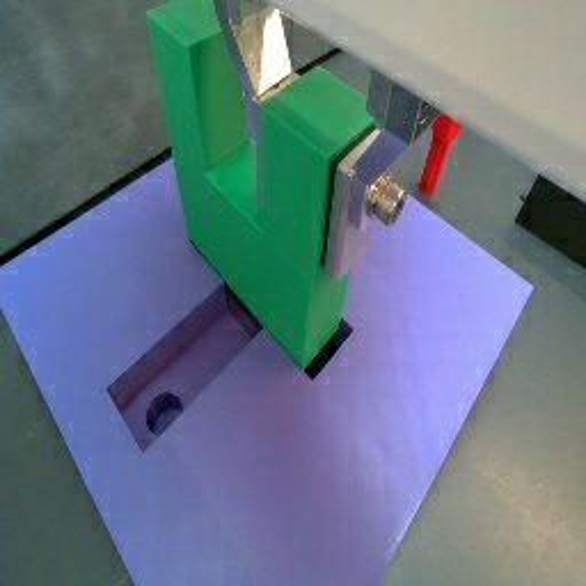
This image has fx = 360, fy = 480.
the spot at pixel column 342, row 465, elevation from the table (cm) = 5.2
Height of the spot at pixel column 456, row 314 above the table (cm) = 5.3
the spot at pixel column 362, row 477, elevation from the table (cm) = 5.2
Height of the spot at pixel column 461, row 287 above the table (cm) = 5.4
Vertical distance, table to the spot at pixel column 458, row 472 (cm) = 0.0
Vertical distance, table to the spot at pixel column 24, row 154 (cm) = 4.1
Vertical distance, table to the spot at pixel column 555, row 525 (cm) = 0.0
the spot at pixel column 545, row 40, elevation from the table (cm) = 19.0
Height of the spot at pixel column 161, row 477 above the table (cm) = 5.2
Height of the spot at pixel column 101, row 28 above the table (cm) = 7.8
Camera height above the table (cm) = 21.3
